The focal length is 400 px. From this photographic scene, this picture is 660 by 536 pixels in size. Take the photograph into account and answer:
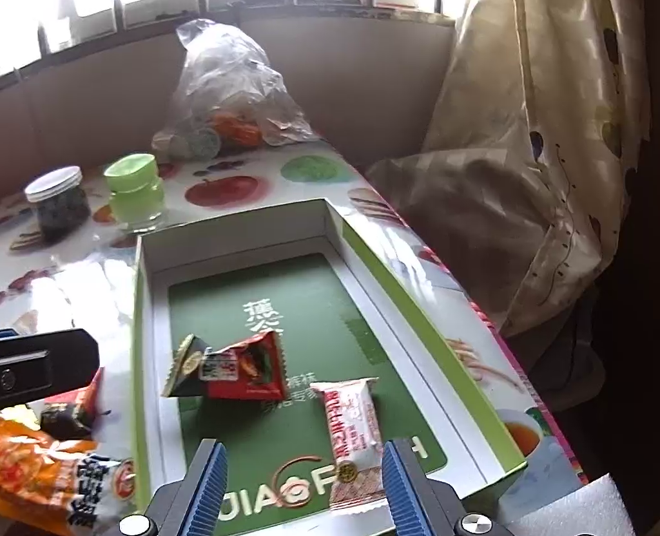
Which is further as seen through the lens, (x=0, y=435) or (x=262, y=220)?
(x=262, y=220)

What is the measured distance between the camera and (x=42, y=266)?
0.318 m

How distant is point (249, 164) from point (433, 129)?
36.5 cm

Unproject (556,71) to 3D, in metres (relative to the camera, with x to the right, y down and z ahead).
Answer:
(0.333, -0.307, 0.467)

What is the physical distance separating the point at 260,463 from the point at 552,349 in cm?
60.9

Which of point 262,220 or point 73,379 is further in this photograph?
point 262,220

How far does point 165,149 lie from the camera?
20.55 inches

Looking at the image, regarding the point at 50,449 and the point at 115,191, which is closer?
the point at 50,449

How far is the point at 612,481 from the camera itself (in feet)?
0.440

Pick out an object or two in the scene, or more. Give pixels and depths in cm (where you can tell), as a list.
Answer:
- dark jar [58,203]: 36.0 cm
- clear plastic bag [232,87]
- green jar [135,191]: 34.6 cm

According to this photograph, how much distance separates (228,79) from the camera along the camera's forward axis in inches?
18.17

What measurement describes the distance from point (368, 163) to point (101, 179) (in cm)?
46.4

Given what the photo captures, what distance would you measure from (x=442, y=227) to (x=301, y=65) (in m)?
0.358

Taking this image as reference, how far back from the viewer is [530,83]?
0.482m

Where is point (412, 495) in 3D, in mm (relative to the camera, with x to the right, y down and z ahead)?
(21, 54, 83)

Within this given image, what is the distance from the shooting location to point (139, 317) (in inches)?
8.27

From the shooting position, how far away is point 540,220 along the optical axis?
0.549 meters

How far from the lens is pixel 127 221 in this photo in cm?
35.7
